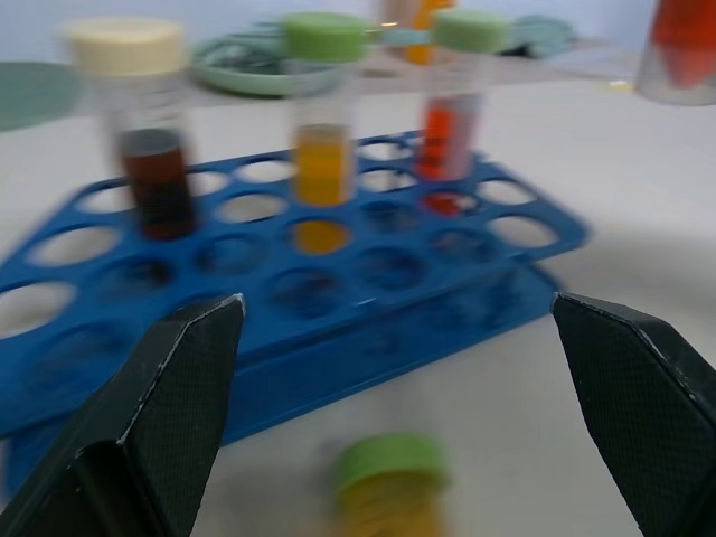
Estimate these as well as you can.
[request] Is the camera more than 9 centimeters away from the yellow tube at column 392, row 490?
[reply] yes
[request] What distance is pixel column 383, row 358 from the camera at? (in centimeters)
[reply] 18.4 centimeters
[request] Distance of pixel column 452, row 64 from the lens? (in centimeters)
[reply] 19.8 centimeters
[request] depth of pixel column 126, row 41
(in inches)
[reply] 5.3 inches
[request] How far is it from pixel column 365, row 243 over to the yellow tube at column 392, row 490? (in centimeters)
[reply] 9.4 centimeters
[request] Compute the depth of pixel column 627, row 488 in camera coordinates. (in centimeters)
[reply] 7.4 centimeters
